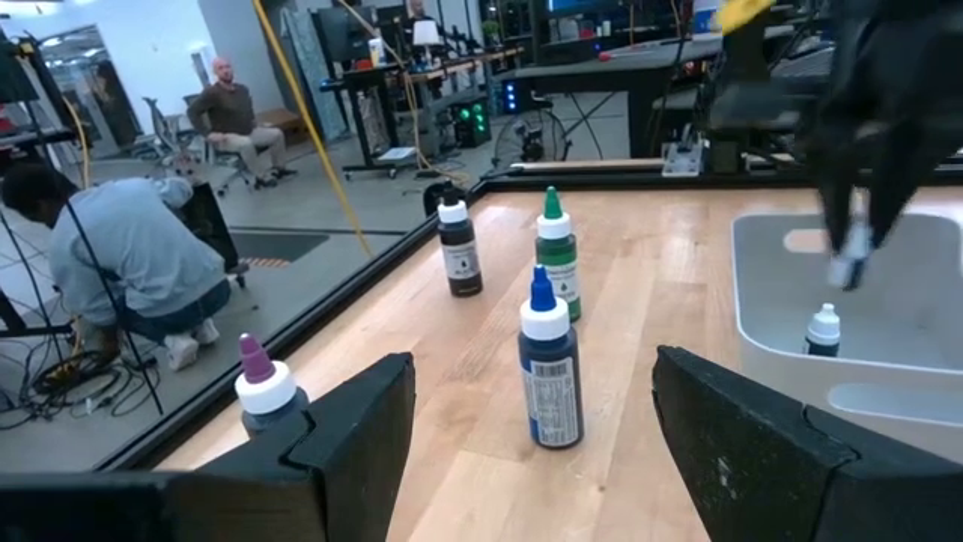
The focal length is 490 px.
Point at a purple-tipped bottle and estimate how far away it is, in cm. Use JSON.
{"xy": [273, 398], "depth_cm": 25.1}
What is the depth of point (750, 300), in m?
0.40
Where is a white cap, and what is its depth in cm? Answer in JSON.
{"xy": [823, 324], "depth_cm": 31.1}
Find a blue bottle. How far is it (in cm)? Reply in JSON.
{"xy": [546, 337], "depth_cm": 27.3}
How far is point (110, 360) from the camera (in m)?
2.20
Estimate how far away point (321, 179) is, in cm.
467.2
